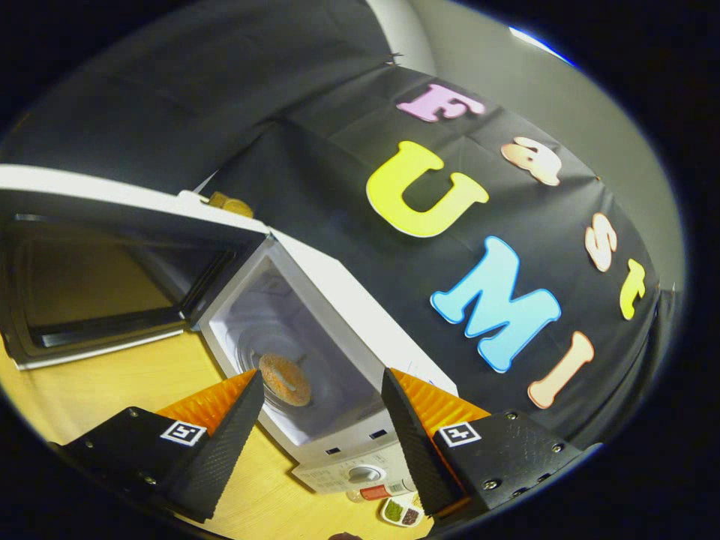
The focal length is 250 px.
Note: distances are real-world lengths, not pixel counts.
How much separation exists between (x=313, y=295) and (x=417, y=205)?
0.526 m

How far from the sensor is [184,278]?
0.254 meters

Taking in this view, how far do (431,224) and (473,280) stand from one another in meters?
0.212

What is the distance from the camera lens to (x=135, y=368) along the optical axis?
0.181m

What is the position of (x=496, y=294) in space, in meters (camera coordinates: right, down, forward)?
(0.386, 0.073, 0.593)

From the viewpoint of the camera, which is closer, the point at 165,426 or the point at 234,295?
the point at 165,426

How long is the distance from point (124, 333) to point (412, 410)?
1.079ft

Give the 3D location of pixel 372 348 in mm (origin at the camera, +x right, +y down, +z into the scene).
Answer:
(15, 91, 234)

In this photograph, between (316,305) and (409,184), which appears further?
(409,184)

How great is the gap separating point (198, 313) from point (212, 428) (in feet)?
1.061

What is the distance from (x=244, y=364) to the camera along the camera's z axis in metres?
0.317

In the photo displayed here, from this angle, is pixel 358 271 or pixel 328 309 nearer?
pixel 328 309

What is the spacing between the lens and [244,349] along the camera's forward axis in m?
0.337

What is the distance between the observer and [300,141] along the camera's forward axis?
0.784 meters

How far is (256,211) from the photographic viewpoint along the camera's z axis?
0.776m

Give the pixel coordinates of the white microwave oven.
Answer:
(323,300)

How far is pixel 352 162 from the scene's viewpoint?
731 millimetres

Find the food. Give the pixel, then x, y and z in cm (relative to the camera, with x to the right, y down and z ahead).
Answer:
[284, 379], at (-11.1, 19.4, 32.2)

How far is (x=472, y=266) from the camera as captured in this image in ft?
2.035
